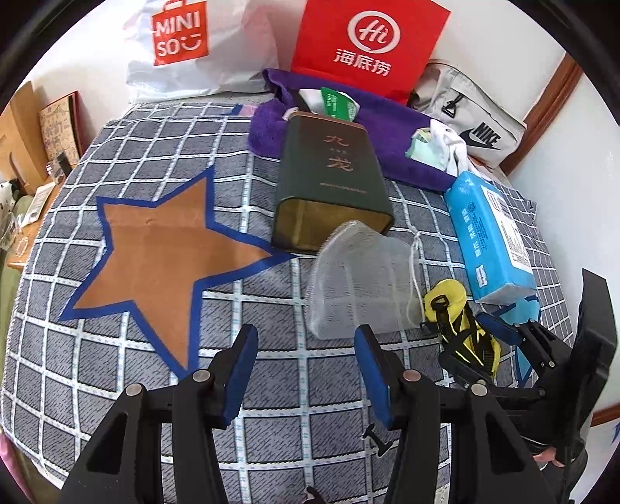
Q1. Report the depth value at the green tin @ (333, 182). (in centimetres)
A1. 14.6 cm

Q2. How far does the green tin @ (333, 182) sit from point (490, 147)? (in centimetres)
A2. 52.0 cm

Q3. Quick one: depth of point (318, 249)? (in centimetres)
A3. 18.5 cm

